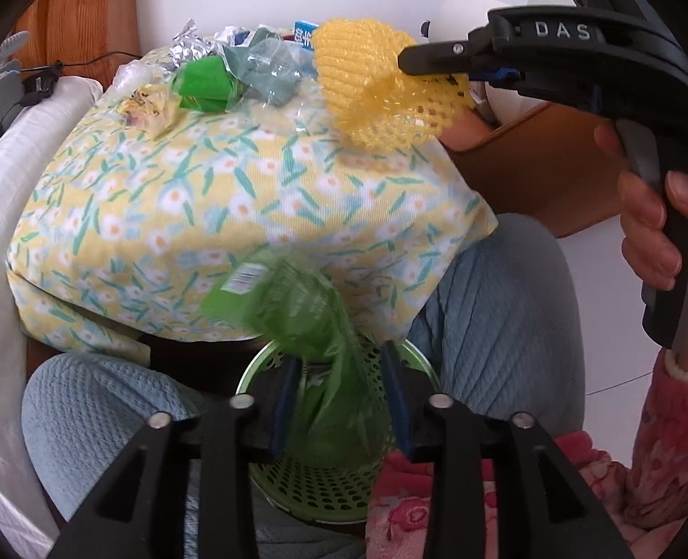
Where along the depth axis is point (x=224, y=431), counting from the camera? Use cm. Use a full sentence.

In camera coordinates, point (x=224, y=431) has a depth of 6.1cm.

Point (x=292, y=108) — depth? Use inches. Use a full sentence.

The range from the camera to point (x=292, y=108) is 8.1in.

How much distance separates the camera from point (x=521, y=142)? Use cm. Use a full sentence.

The range from the camera to point (x=521, y=142) is 22.4cm.

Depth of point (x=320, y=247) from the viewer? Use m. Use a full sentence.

Point (x=320, y=247) sits 0.187m from the camera.

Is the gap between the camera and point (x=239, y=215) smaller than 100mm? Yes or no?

no

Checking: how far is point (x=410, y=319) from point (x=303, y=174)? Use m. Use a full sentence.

Point (x=303, y=174) lies at a distance from point (x=410, y=319) of about 0.182m.

